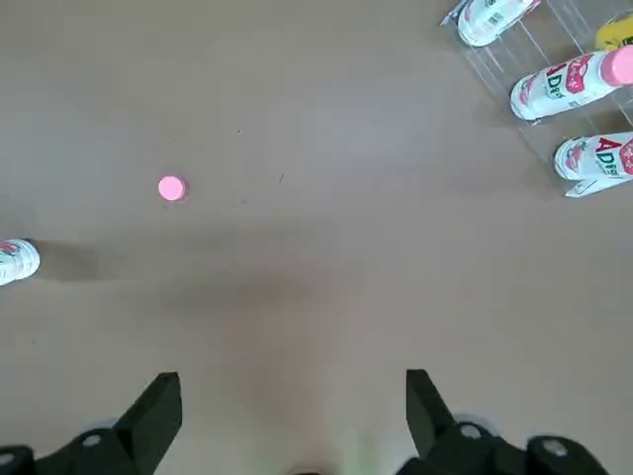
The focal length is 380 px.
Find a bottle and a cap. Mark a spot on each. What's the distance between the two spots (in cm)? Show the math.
Bottle: at (15, 260), depth ≈ 58.2 cm
Cap: at (170, 188), depth ≈ 61.0 cm
Offset across the image ≈ 25.6 cm
Depth offset = 61.0 - 58.2 = 2.8 cm
Straight-line distance = sqrt(offset across the image^2 + depth offset^2) = sqrt(25.6^2 + 2.8^2) = 25.8 cm
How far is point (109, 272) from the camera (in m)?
0.646
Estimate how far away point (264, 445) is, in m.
0.702
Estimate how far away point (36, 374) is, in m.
0.678
